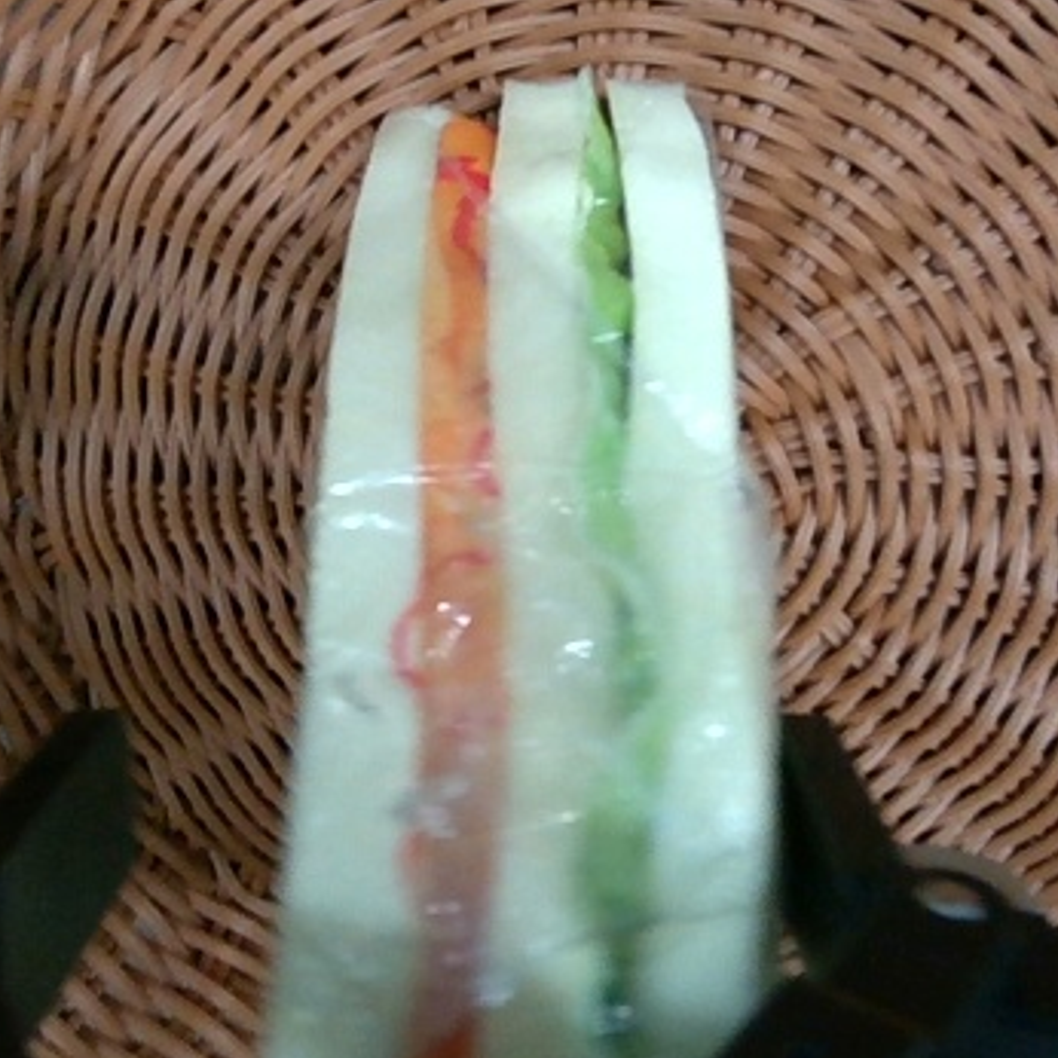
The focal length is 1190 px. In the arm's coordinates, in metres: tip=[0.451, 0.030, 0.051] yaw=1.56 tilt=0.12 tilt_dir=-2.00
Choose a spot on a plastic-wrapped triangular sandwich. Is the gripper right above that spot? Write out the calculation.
Plastic-wrapped triangular sandwich: at (533, 625)
Where the gripper would land: (458, 741)
Gap right in the picture ≈ 0.014 m
Gap up in the picture ≈ 0.027 m
Picture right, in the arm's axes = (cos(yaw), sin(yaw)) = (cos(1.56), sin(1.56)) = (0.011, 1.000)
Picture up, in the arm's axes = (-sin(yaw), cos(yaw)) = (-1.000, 0.011)
Move = gap right × picture right + gap up × picture up = 0.014 × (0.011, 1.000) + 0.027 × (-1.000, 0.011) = (-0.027, 0.014) m
Target = tip + move = (0.451, 0.030) + (-0.027, 0.014) = (0.424, 0.044) m
Distance to move = √((-0.027)² + 0.014²) = 0.030 m
Lined up (within 0.02 m)? 0.030 ≥ 0.02, so no
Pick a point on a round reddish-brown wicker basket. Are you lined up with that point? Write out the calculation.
Round reddish-brown wicker basket: at (1025, 166)
Where the gripper would land: (458, 741)
Gap right in the picture ≈ 0.085 m
Gap up in the picture ≈ 0.079 m
Picture right, in the arm's axes = (cos(yaw), sin(yaw)) = (cos(1.56), sin(1.56)) = (0.011, 1.000)
Picture up, in the arm's axes = (-sin(yaw), cos(yaw)) = (-1.000, 0.011)
Move = gap right × picture right + gap up × picture up = 0.085 × (0.011, 1.000) + 0.079 × (-1.000, 0.011) = (-0.078, 0.086) m
Target = tip + move = (0.451, 0.030) + (-0.078, 0.086) = (0.373, 0.116) m
Distance to move = √((-0.078)² + 0.086²) = 0.116 m
Lined up (within 0.02 m)? 0.116 ≥ 0.02, so no
